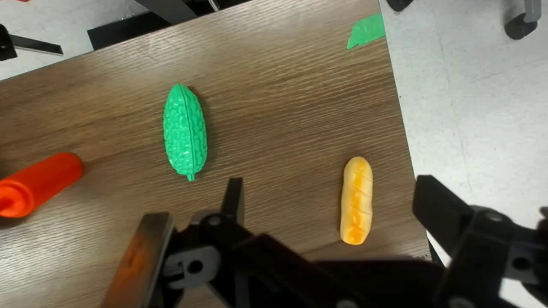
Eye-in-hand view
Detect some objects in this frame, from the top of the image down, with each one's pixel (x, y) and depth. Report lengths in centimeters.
1. green tape: [370, 28]; 32.7 cm
2. green toy bitter melon: [185, 137]; 30.7 cm
3. red plastic bottle: [22, 192]; 27.0 cm
4. yellow toy bread: [356, 213]; 35.0 cm

